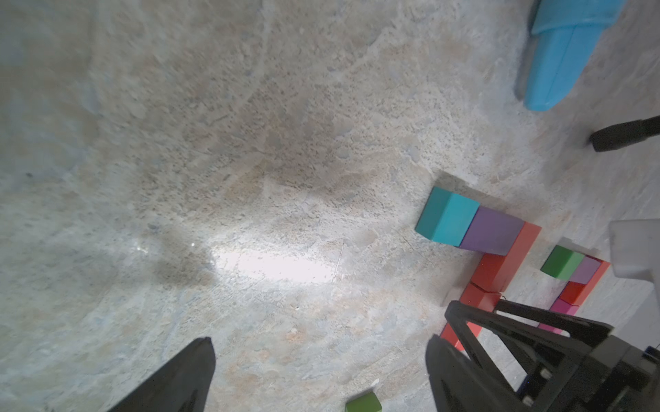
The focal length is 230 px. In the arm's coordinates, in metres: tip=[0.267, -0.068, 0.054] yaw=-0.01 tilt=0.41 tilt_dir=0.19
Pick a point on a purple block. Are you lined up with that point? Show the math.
Purple block: pixel (493, 229)
Going straight down, the gripper lands at: (292, 282)
Offset right in the image ~ 0.140 m
Offset up in the image ~ 0.013 m
Image right, in the arm's axes = (cos(yaw), sin(yaw)) = (cos(-0.01), sin(-0.01)) = (1.000, -0.010)
Image up, in the arm's axes = (-sin(yaw), cos(yaw)) = (0.010, 1.000)
Move = offset right * image right + offset up * image up = 0.140 * (1.000, -0.010) + 0.013 * (0.010, 1.000) = (0.140, 0.012) m
Target = tip + move = (0.267, -0.068) + (0.140, 0.012) = (0.407, -0.056) m
Distance to move = sqrt(0.140**2 + 0.012**2) = 0.141 m
Lined up (within 0.02 m)? 0.141 >= 0.02, so no
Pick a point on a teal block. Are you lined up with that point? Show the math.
Teal block: pixel (450, 210)
Going straight down, the gripper lands at: (292, 282)
Offset right in the image ~ 0.094 m
Offset up in the image ~ 0.033 m
Image right, in the arm's axes = (cos(yaw), sin(yaw)) = (cos(-0.01), sin(-0.01)) = (1.000, -0.010)
Image up, in the arm's axes = (-sin(yaw), cos(yaw)) = (0.010, 1.000)
Move = offset right * image right + offset up * image up = 0.094 * (1.000, -0.010) + 0.033 * (0.010, 1.000) = (0.094, 0.032) m
Target = tip + move = (0.267, -0.068) + (0.094, 0.032) = (0.361, -0.036) m
Distance to move = sqrt(0.094**2 + 0.032**2) = 0.099 m
Lined up (within 0.02 m)? 0.099 >= 0.02, so no
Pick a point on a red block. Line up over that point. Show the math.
Red block: pixel (496, 271)
Going straight down, the gripper lands at: (292, 282)
Offset right in the image ~ 0.163 m
Offset up in the image ~ -0.027 m, ignoring height (the point only appears above the landing spot because of the viewpoint)
Image right, in the arm's axes = (cos(yaw), sin(yaw)) = (cos(-0.01), sin(-0.01)) = (1.000, -0.010)
Image up, in the arm's axes = (-sin(yaw), cos(yaw)) = (0.010, 1.000)
Move = offset right * image right + offset up * image up = 0.163 * (1.000, -0.010) + (-0.027) * (0.010, 1.000) = (0.163, -0.029) m
Target = tip + move = (0.267, -0.068) + (0.163, -0.029) = (0.430, -0.097) m
Distance to move = sqrt(0.163**2 + (-0.029)**2) = 0.166 m
Lined up to begin with (within 0.02 m)? 0.166 >= 0.02, so no
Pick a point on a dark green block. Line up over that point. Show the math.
Dark green block: pixel (562, 262)
Going straight down, the gripper lands at: (292, 282)
Offset right in the image ~ 0.272 m
Offset up in the image ~ -0.047 m, ignoring height (the point only appears above the landing spot because of the viewpoint)
Image right, in the arm's axes = (cos(yaw), sin(yaw)) = (cos(-0.01), sin(-0.01)) = (1.000, -0.010)
Image up, in the arm's axes = (-sin(yaw), cos(yaw)) = (0.010, 1.000)
Move = offset right * image right + offset up * image up = 0.272 * (1.000, -0.010) + (-0.047) * (0.010, 1.000) = (0.272, -0.050) m
Target = tip + move = (0.267, -0.068) + (0.272, -0.050) = (0.539, -0.118) m
Distance to move = sqrt(0.272**2 + (-0.050)**2) = 0.277 m
Lined up to begin with (within 0.02 m)? 0.277 >= 0.02, so no
